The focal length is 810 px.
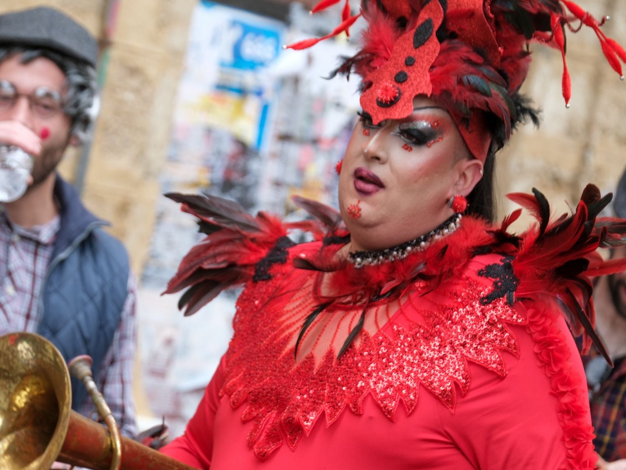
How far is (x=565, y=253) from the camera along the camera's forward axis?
5.90 feet

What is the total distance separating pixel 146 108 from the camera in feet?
14.3

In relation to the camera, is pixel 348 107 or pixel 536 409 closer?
pixel 536 409

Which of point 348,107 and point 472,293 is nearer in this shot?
point 472,293

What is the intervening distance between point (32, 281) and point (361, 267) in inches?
55.8

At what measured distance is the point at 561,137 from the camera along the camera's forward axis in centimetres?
494

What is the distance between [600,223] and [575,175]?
129 inches

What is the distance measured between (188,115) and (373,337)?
112 inches

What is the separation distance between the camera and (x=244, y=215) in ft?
8.02

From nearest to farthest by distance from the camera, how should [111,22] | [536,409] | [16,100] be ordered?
[536,409]
[16,100]
[111,22]

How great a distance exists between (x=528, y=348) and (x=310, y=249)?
2.49 feet

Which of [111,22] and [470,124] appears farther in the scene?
[111,22]

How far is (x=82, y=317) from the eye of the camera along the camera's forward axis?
2.89 meters

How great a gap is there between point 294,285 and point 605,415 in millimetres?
1396

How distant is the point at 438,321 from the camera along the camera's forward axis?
6.08 ft

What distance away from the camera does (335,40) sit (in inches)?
185

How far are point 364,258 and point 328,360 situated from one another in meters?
0.28

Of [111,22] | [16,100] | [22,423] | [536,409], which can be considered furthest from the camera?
[111,22]

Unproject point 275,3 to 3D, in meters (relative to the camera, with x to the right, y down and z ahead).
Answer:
(-0.21, -1.31, 4.55)

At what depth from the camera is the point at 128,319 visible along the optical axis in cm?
307

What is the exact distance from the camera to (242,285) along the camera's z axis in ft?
8.13

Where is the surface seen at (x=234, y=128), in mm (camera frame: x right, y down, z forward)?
(-442, -600, 4551)

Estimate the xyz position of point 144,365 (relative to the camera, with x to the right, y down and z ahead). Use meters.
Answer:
(-0.94, 0.73, 4.46)
